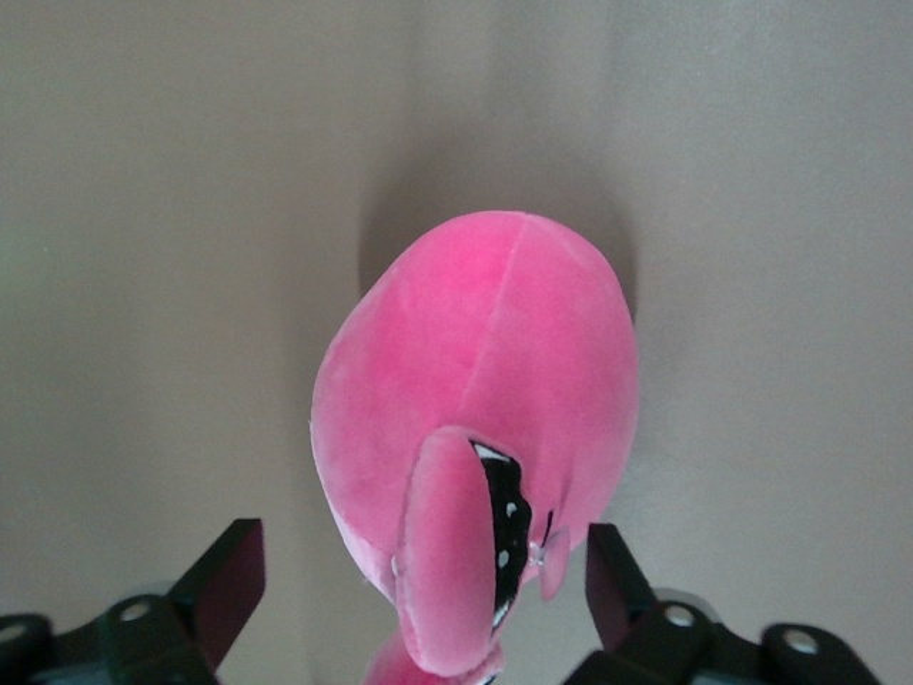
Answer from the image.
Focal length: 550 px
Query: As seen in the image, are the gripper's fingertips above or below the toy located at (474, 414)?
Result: In the image, the gripper's fingertips are below the toy located at (474, 414).
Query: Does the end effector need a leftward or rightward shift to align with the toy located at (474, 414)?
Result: Confirmed: right.
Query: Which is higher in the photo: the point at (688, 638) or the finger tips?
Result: The finger tips are higher in the photo.
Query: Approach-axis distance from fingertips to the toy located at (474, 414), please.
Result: The toy located at (474, 414): 1.7 centimeters.
